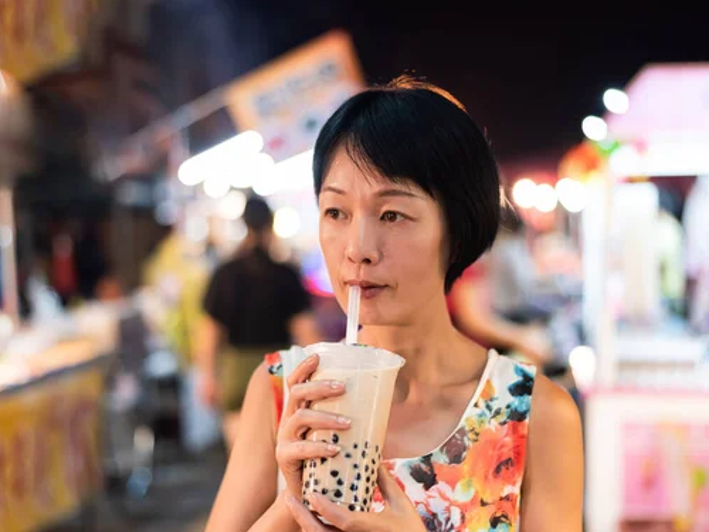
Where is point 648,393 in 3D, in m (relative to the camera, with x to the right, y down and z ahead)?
(1.37, 0.60, 4.45)

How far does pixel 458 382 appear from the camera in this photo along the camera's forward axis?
4.93 feet

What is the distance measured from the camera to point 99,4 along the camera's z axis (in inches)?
228

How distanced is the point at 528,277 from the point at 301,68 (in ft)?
15.2

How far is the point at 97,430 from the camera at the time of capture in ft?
19.3

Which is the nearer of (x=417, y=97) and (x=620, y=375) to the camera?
(x=417, y=97)

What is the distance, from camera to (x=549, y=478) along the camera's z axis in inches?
56.1

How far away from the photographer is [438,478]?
1.38m

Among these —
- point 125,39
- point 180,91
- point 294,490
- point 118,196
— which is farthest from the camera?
point 118,196

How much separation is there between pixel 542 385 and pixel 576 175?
675 centimetres

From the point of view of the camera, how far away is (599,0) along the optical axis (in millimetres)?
5603

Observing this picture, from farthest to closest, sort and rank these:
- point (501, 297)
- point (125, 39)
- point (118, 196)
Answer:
point (118, 196), point (125, 39), point (501, 297)

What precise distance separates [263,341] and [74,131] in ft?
24.0

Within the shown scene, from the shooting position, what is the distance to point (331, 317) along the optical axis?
364 inches

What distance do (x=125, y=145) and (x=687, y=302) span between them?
9.07m

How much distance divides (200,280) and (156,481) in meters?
1.54

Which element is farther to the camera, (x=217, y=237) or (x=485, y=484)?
(x=217, y=237)

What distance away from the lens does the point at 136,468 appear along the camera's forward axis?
6705 millimetres

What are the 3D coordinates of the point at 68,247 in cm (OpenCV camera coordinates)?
(-373, -24, 1240)

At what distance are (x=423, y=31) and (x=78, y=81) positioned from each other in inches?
149

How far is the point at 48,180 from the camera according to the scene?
11.1m

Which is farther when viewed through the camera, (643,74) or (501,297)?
(501,297)

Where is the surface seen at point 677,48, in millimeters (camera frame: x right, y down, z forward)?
(1839, -1237, 5431)
